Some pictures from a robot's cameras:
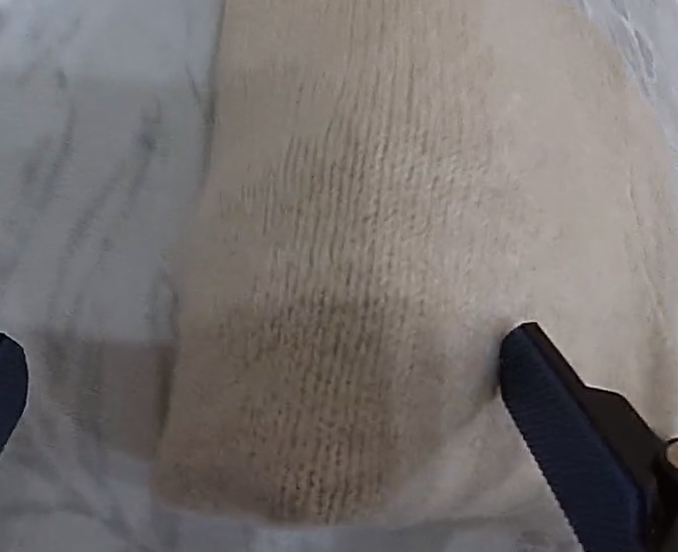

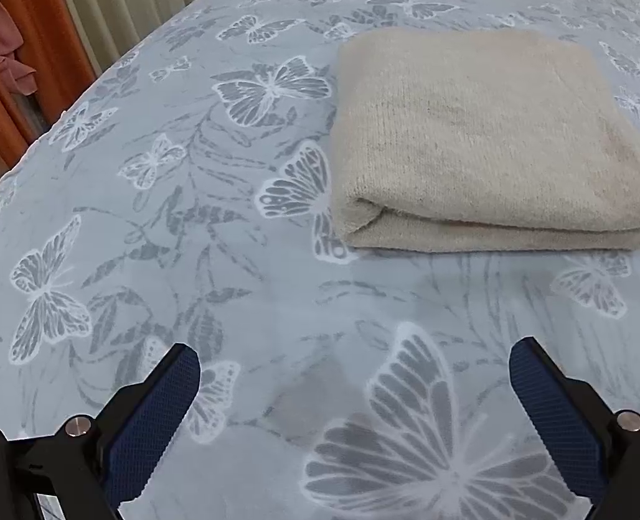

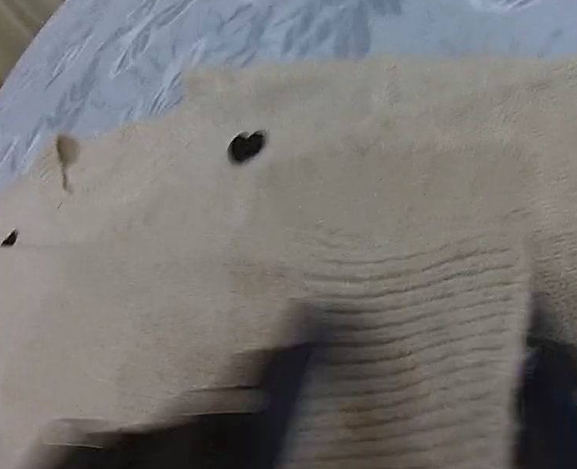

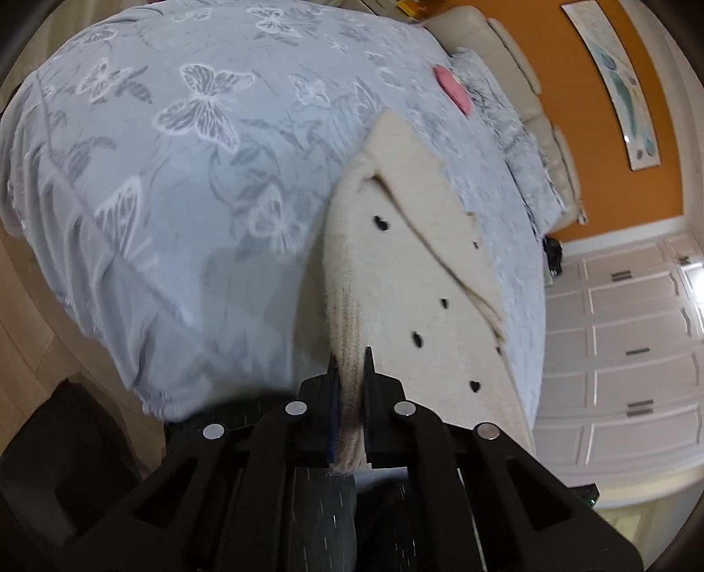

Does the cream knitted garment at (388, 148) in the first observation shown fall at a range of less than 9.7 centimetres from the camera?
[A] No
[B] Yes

[A]

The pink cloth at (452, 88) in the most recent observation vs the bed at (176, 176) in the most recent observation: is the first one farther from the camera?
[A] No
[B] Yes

[B]

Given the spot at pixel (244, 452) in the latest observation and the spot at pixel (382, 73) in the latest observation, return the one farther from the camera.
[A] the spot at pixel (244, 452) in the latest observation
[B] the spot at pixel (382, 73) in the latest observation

[B]

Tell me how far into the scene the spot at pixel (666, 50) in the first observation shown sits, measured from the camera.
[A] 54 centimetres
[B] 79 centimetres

[B]

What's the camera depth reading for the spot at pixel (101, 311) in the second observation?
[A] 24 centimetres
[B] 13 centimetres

[A]

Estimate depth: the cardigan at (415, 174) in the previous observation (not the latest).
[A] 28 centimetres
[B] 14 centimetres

[B]

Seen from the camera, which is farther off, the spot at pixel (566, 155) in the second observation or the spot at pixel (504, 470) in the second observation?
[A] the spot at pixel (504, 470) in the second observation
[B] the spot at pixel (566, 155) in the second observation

[B]

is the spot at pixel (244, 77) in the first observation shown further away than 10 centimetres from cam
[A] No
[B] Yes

[B]

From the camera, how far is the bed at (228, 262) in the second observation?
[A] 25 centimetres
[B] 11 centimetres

[A]

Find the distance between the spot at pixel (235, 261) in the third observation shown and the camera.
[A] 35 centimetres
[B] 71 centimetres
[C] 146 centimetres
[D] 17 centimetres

[D]

